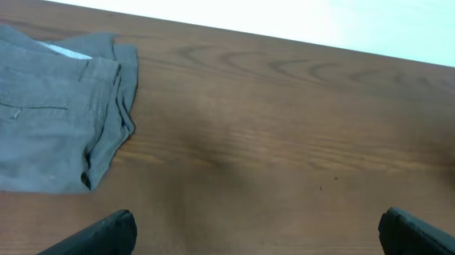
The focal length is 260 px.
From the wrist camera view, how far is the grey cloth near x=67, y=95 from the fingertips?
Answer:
Estimated at 42.9 cm.
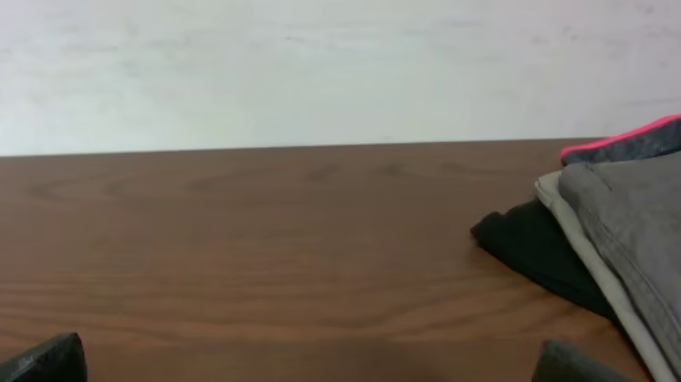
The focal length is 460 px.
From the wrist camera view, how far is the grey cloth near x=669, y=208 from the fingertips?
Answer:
Estimated at 43.4 cm.
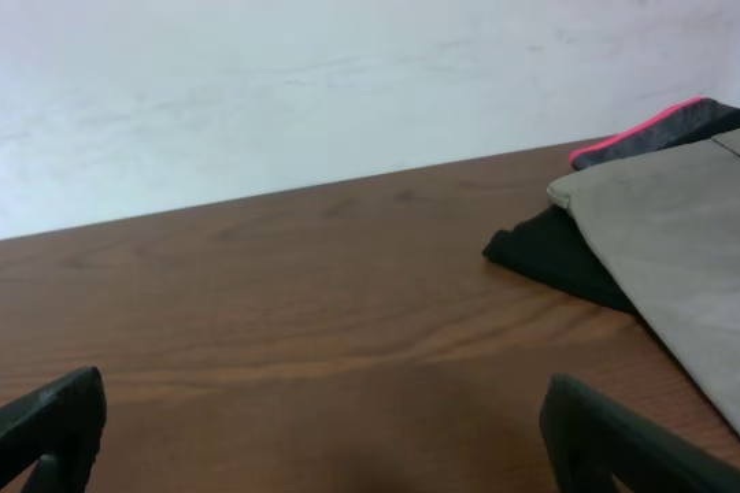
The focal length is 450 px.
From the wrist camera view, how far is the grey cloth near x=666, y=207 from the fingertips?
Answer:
Estimated at 41.1 cm.
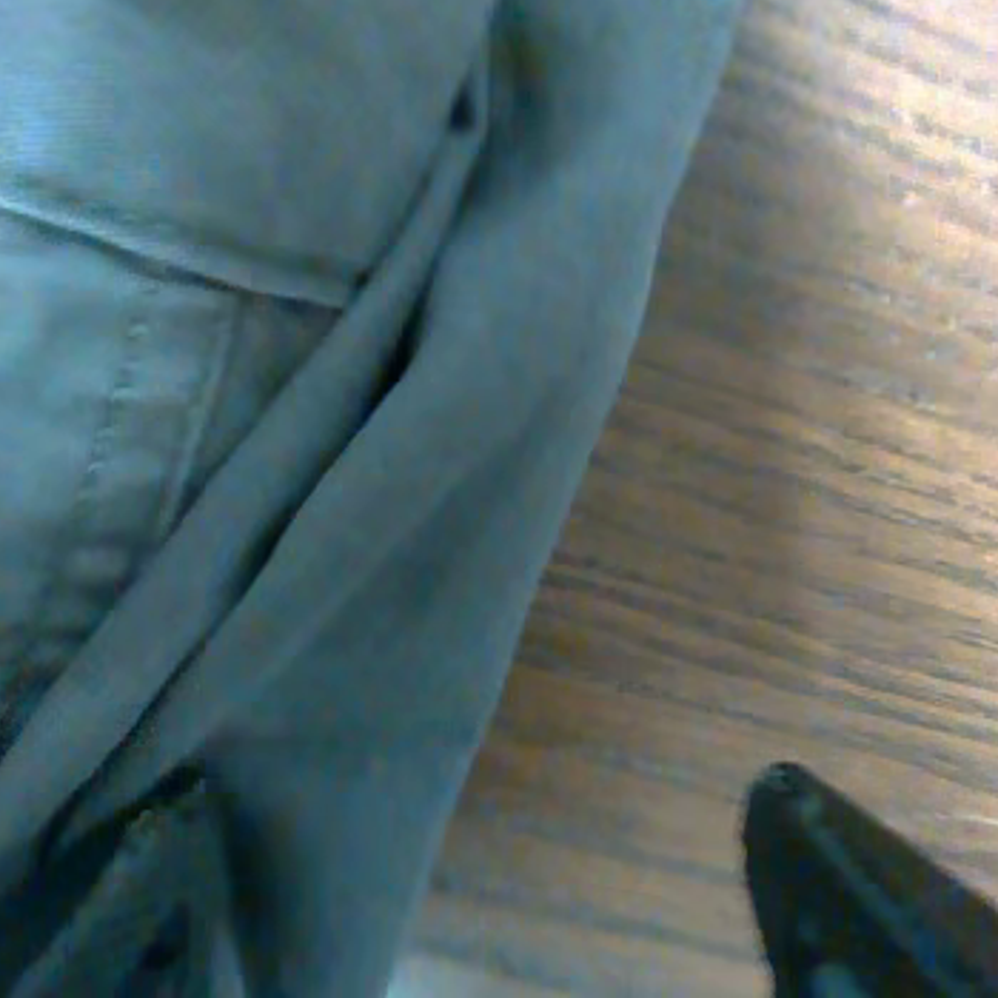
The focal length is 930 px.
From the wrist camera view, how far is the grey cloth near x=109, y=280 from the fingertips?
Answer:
Estimated at 6.7 cm.
